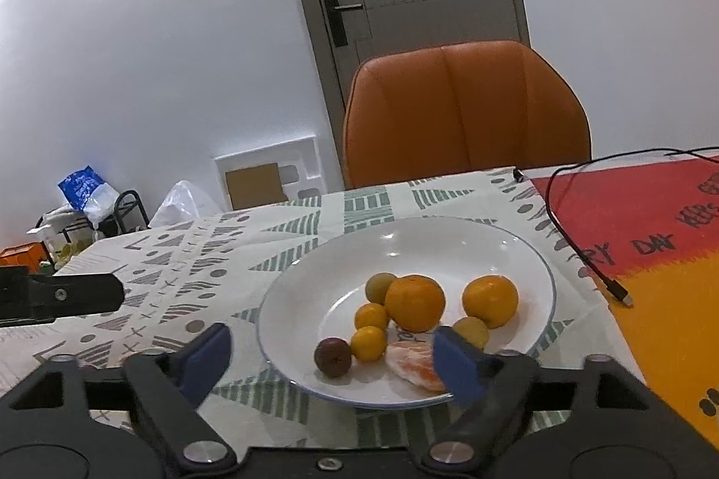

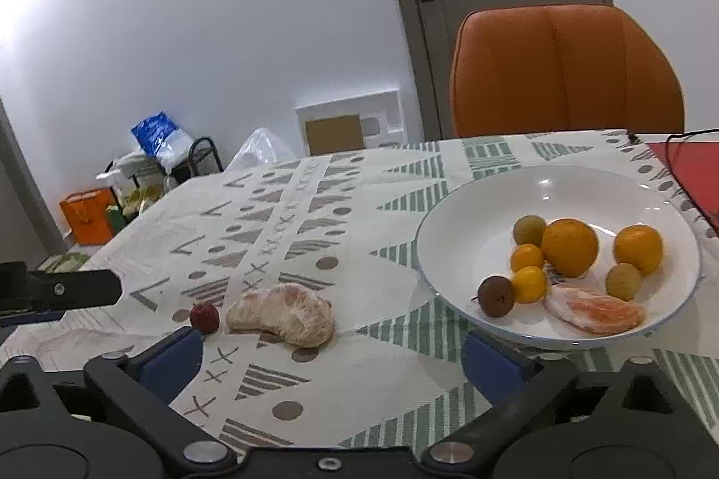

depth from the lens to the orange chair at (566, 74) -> Roughly 0.668 m.
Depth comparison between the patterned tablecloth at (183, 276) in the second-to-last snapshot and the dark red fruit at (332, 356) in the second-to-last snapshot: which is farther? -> The patterned tablecloth is farther.
